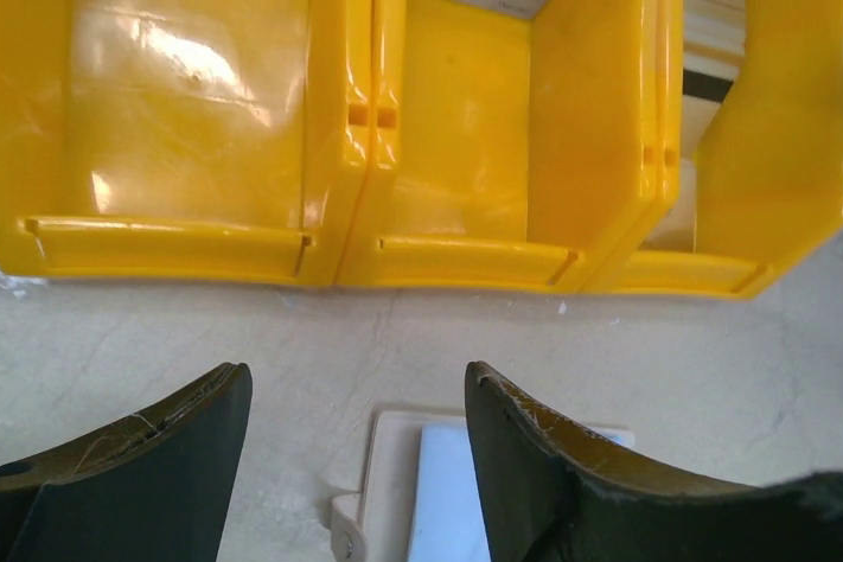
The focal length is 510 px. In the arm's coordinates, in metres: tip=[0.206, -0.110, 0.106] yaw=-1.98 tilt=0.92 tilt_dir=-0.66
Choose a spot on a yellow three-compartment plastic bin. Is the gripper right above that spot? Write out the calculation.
Yellow three-compartment plastic bin: pixel (351, 142)
Going straight down, the gripper lands at: (302, 351)
Offset right in the picture: about 0.002 m
Offset up in the picture: about 0.073 m
Picture right, in the arm's axes = (cos(yaw), sin(yaw)) = (cos(-1.98), sin(-1.98)) = (-0.398, -0.917)
Picture up, in the arm's axes = (-sin(yaw), cos(yaw)) = (0.917, -0.398)
Move = offset right * picture right + offset up * picture up = 0.002 * (-0.398, -0.917) + 0.073 * (0.917, -0.398) = (0.066, -0.031) m
Goal = tip + move = (0.206, -0.110) + (0.066, -0.031) = (0.272, -0.141) m
Length of the move = sqrt(0.066^2 + (-0.031)^2) = 0.073 m
Lined up (within 0.02 m)? 0.073 >= 0.02, so no
